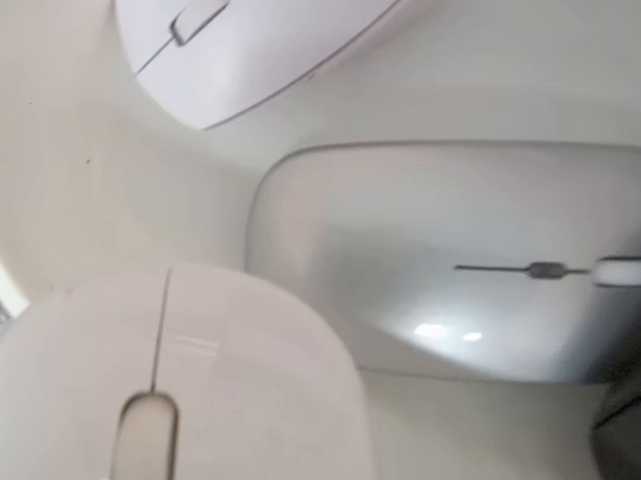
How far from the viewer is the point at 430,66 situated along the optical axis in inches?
7.17

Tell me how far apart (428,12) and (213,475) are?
0.149m

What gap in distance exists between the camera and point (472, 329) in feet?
0.554

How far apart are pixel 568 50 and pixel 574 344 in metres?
0.073

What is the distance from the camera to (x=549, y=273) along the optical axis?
169 millimetres

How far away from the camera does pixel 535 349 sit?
17.0 cm

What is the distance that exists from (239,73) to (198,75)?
0.039ft

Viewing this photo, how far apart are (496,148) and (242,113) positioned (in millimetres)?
69

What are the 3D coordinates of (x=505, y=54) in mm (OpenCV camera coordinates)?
(47, -47, 183)

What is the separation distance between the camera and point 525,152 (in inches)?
7.05

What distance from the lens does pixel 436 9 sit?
0.594 feet

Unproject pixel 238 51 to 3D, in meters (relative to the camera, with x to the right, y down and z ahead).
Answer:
(-0.023, -0.047, 0.159)

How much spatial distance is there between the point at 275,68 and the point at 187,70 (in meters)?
0.024

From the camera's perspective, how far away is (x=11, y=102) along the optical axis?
12.3 cm

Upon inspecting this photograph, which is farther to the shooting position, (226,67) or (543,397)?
(543,397)

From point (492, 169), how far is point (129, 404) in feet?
0.432

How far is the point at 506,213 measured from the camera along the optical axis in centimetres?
17.1

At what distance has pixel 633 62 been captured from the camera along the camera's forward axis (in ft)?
0.606

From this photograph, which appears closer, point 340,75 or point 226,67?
point 226,67

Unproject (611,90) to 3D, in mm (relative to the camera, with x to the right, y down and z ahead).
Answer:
(73, -37, 185)
